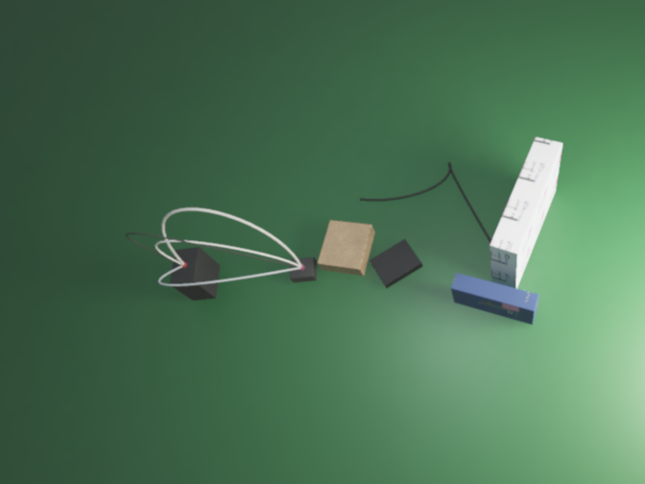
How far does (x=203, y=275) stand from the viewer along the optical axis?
4.531ft

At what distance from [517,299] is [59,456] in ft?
3.824

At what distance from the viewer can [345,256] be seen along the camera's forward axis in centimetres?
132.2

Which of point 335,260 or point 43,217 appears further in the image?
point 43,217

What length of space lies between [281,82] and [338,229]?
62.5cm

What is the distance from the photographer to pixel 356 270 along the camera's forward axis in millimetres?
1307

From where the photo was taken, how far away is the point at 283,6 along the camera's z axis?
1.889m

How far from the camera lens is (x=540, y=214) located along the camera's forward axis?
3.838ft

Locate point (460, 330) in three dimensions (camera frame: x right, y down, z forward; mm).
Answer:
(312, 201, 1199)

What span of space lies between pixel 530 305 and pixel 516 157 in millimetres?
445

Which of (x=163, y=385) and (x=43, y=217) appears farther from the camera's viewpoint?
(x=43, y=217)

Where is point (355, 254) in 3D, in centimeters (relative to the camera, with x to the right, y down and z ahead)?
(8.2, 3.2, 131.6)

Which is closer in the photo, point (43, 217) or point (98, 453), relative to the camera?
point (98, 453)

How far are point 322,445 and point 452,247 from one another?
1.805 feet

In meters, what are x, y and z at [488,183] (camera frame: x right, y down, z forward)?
(0.421, -0.147, 1.343)

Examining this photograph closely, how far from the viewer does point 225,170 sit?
162.5 centimetres

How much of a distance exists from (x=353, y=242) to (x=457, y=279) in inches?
11.42

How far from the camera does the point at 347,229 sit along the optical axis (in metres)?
1.354

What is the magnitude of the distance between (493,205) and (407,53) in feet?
1.964

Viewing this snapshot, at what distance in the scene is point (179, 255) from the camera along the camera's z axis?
1.379 meters

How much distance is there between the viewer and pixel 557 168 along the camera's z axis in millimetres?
1171
